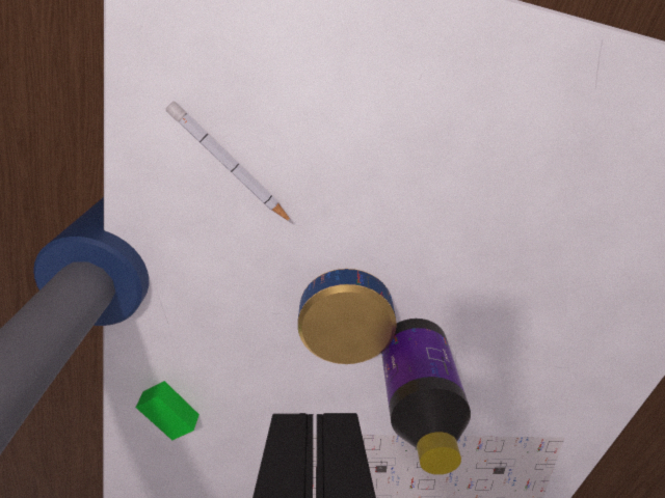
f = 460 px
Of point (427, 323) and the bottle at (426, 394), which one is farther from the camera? It's point (427, 323).
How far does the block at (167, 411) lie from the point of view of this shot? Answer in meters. Around 0.458 m.
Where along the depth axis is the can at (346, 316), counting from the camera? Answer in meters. Looks like 0.387 m.
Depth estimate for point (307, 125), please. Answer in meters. 0.347 m.
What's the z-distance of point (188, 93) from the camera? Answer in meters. 0.336 m or so.
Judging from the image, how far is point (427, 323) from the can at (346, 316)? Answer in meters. Close to 0.086 m.
